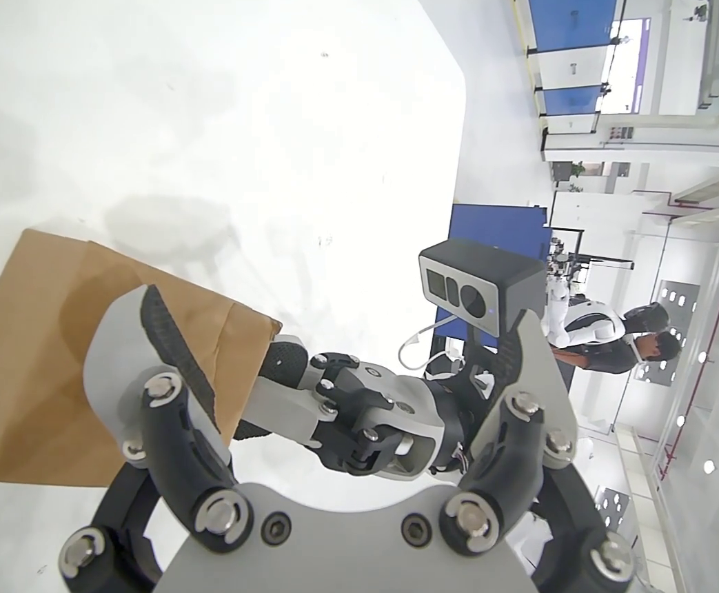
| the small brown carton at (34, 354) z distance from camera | 115 millimeters. |
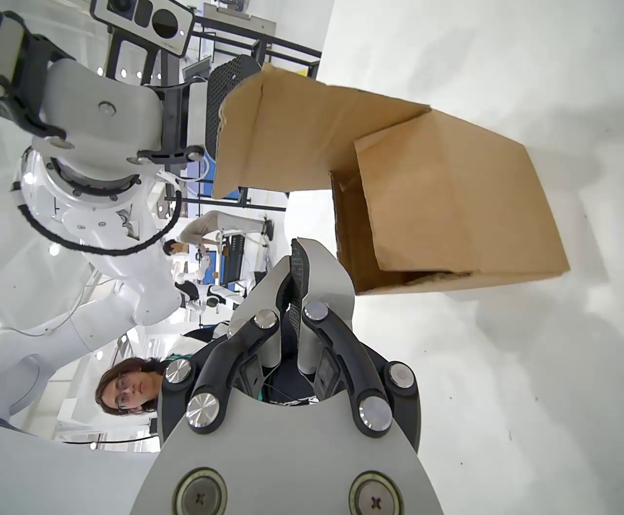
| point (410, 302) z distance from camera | 210 millimeters. |
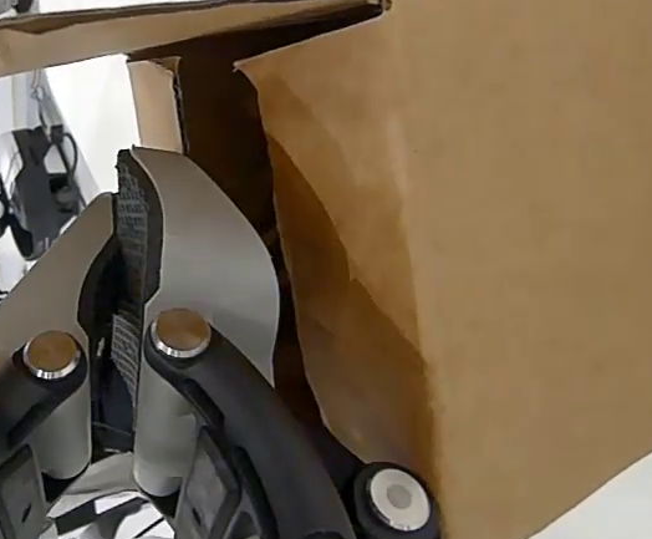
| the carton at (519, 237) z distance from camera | 97 millimeters. |
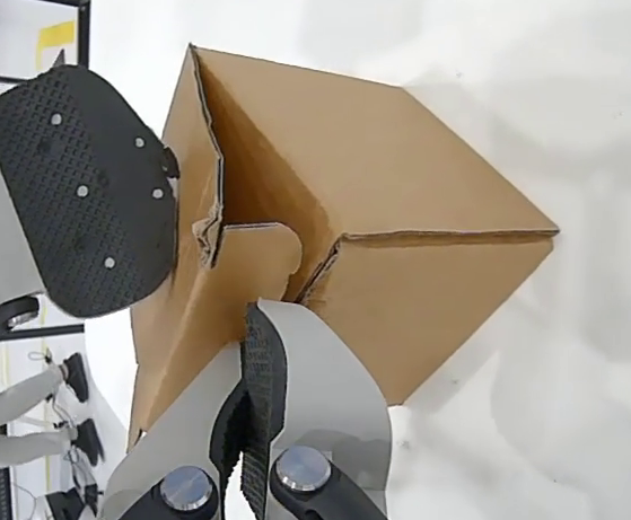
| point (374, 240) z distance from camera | 117 millimeters. |
